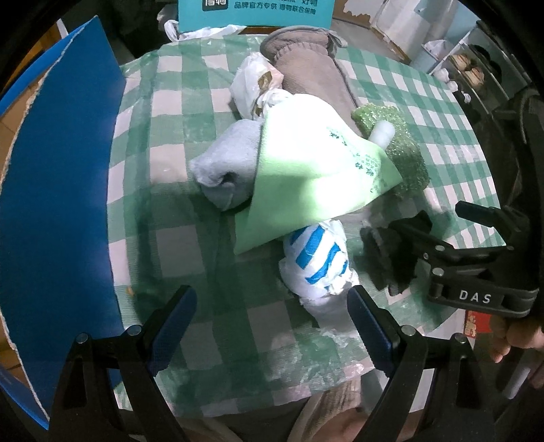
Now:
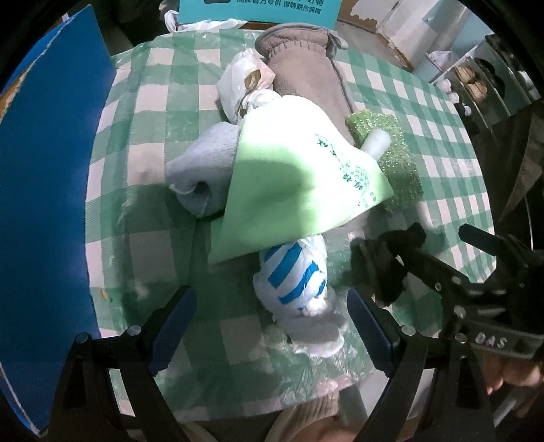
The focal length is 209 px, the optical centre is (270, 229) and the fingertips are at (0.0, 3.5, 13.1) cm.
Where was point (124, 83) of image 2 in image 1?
[136, 90]
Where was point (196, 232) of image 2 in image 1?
[221, 225]
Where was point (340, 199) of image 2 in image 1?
[354, 184]
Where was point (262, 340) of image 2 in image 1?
[289, 325]
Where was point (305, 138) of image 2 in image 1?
[318, 131]
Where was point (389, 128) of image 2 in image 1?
[393, 119]
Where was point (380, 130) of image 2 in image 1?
[385, 122]
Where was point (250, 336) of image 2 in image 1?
[277, 322]
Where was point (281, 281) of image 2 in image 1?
[308, 262]
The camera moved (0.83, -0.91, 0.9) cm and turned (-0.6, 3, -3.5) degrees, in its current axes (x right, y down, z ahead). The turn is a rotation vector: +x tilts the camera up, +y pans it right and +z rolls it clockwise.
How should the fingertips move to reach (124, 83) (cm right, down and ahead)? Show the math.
Match in image 1: (136, 90)
Lens distortion: too large to triangulate
Estimated depth ≈ 13.7 cm
Right of the camera ≈ -15.5 cm
Down from the camera ≈ -15.4 cm
Offset = (right, down, depth) - fingertips = (-15.5, -15.4, 13.7) - (0.0, 3.5, 13.1) = (-15.5, -18.9, 0.6) cm
Between the fingers? no
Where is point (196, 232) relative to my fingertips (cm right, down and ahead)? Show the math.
Match in image 1: (221, 225)
Lens distortion: too large to triangulate
Estimated depth ≈ 14.0 cm
Right of the camera ≈ -5.2 cm
Down from the camera ≈ 0.3 cm
Offset = (right, down, depth) - fingertips = (-5.2, 0.3, 14.0) - (0.0, 3.5, 13.1) = (-5.2, -3.2, 0.9) cm
Between the fingers? no
